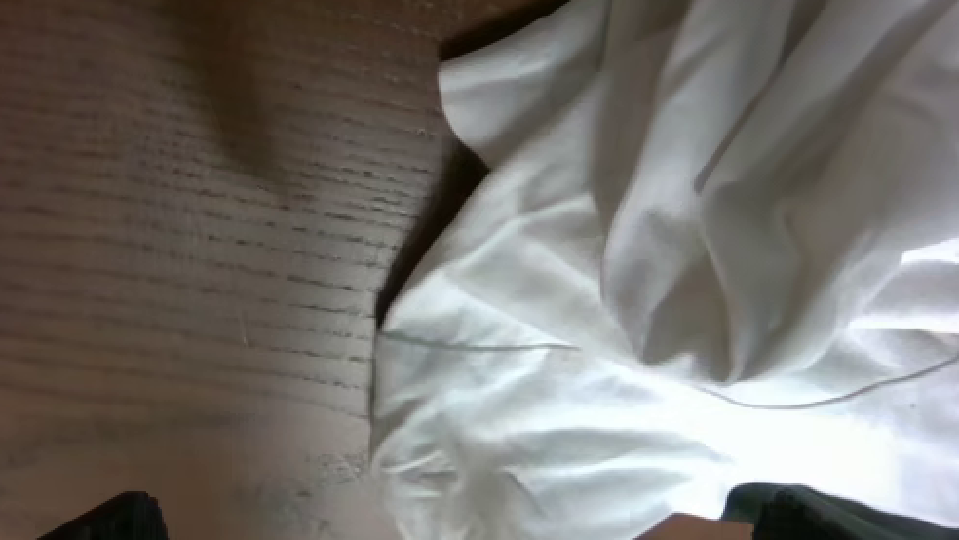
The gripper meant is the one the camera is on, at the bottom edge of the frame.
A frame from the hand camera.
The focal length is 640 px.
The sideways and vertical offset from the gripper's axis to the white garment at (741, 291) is 2.2 inches right and 0.7 inches up.
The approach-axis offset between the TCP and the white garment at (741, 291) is 1.7 inches.
